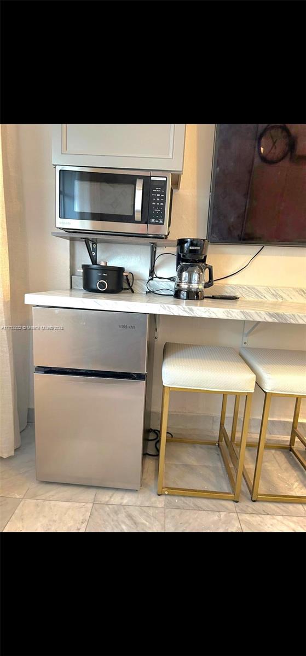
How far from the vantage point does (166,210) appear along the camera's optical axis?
1.25 metres

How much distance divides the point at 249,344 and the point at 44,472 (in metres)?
1.25

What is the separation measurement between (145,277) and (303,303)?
871mm

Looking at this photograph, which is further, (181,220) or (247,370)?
(181,220)

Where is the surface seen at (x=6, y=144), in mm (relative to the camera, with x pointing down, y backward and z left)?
(-876, -1424, 700)

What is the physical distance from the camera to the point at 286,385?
120 centimetres

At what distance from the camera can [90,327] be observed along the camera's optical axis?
3.80ft

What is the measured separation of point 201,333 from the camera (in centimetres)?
174

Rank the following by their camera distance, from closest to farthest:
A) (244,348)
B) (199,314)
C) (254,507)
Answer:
1. (199,314)
2. (254,507)
3. (244,348)

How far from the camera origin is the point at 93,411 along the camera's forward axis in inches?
48.7

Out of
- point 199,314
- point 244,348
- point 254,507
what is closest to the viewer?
point 199,314

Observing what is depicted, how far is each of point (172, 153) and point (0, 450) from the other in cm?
159

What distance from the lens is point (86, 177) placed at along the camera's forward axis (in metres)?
1.25

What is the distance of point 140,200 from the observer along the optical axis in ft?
4.09

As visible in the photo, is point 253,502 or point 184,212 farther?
point 184,212

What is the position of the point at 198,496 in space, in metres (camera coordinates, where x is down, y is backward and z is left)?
(0.74, -1.31, -0.20)

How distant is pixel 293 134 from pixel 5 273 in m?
1.52

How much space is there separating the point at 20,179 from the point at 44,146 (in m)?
0.21

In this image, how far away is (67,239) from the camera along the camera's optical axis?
1633 millimetres

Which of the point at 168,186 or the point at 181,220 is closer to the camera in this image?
the point at 168,186

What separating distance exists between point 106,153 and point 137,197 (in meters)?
0.22

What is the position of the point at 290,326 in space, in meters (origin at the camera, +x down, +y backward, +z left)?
(-0.01, -1.71, -0.79)

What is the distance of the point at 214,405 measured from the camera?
1.81m
